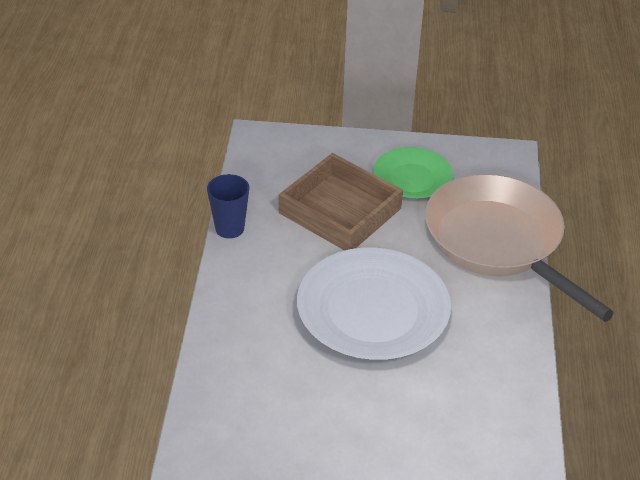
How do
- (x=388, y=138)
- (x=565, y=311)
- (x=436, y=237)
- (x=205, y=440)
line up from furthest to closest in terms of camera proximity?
(x=565, y=311) > (x=388, y=138) > (x=436, y=237) > (x=205, y=440)

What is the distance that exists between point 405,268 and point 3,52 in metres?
2.37

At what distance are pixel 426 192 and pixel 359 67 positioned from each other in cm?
114.8

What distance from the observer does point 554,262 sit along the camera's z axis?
3.15m

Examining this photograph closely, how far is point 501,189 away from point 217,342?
0.61 meters

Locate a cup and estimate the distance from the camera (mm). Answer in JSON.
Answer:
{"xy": [228, 204], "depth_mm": 1903}

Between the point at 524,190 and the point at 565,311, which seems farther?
the point at 565,311

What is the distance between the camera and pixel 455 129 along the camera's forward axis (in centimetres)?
357.3

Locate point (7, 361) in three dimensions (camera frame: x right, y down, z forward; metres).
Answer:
(-0.785, 0.305, 2.842)

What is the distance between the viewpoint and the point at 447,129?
11.720 ft

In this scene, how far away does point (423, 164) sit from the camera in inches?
83.52

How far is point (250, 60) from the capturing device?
3822 millimetres

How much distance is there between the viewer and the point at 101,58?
3810mm

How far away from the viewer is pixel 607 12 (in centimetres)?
409.4

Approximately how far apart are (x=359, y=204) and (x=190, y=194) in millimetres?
1358

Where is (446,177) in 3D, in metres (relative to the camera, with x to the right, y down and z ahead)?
(0.233, -0.115, 2.082)

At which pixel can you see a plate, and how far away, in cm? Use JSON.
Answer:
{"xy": [373, 303], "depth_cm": 186.1}

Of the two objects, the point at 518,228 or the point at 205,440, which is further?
the point at 518,228

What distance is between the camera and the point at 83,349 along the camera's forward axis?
287.7 centimetres
